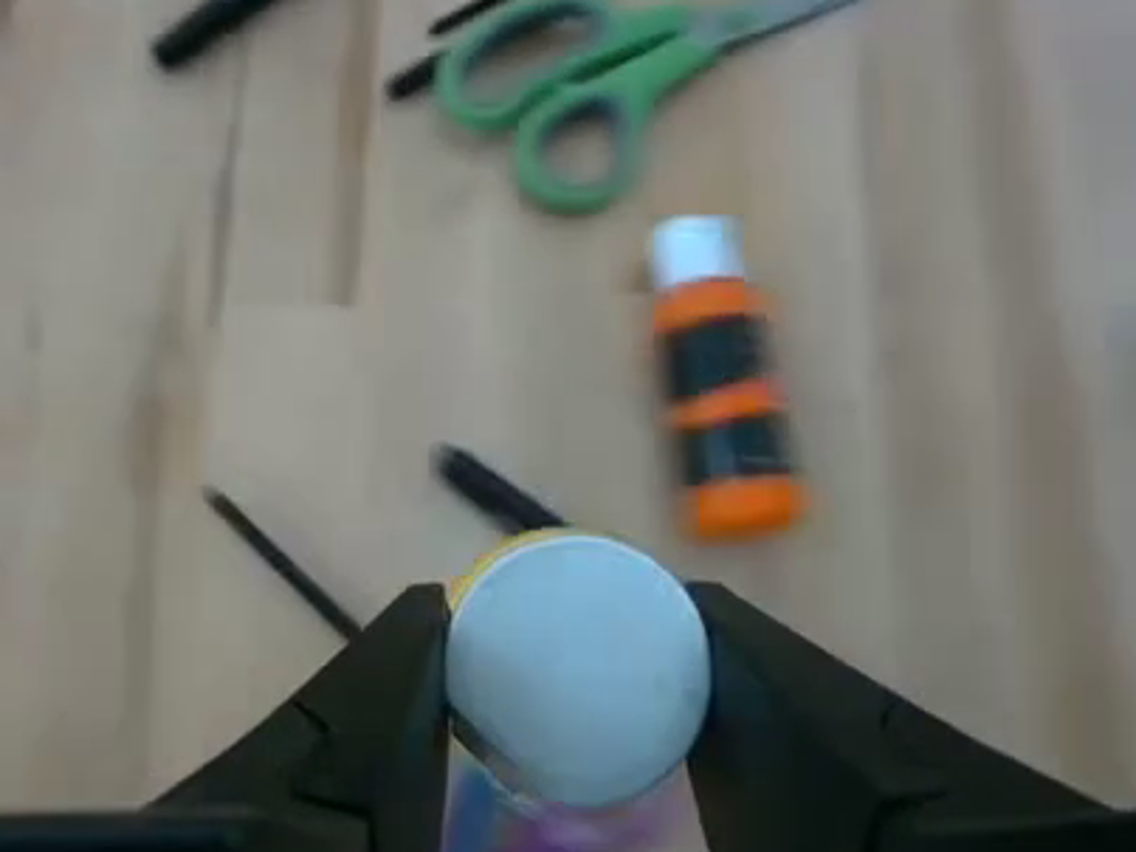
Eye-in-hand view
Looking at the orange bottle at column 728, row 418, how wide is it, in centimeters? 3.0 cm
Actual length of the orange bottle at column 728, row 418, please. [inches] 3.9 in
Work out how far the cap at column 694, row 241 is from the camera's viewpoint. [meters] 0.283 m
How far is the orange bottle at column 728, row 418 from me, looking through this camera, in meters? 0.265 m
